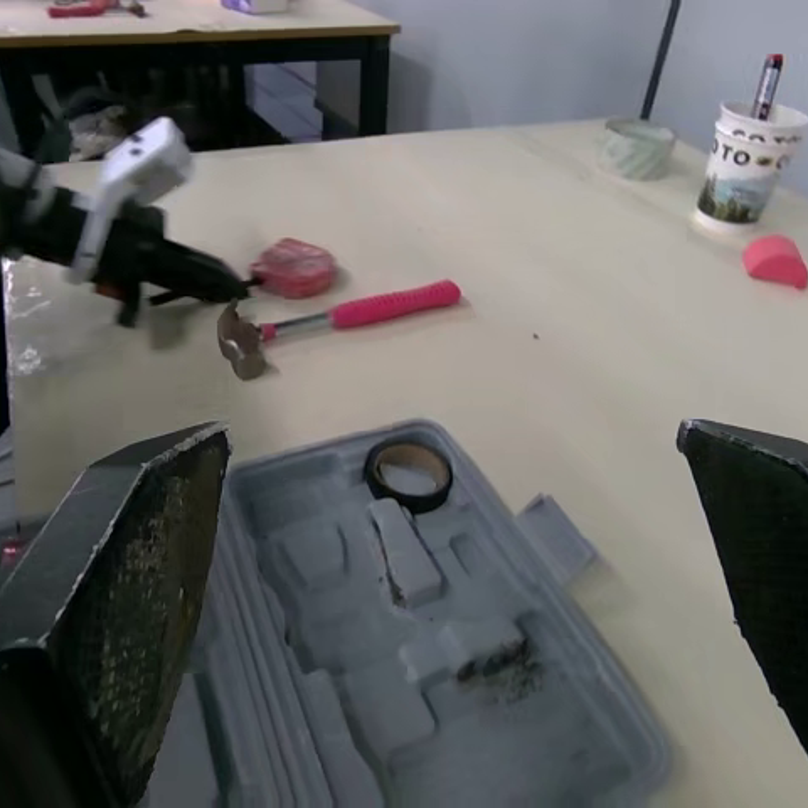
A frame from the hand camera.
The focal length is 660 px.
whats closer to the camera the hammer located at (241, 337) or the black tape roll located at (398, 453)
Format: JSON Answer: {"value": "black tape roll"}
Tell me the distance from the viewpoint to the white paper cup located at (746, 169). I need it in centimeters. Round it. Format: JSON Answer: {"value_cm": 56}
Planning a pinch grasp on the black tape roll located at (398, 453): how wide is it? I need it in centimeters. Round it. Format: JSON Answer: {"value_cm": 4}
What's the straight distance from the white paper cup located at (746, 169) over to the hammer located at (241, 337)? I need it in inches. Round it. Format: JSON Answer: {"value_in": 18}
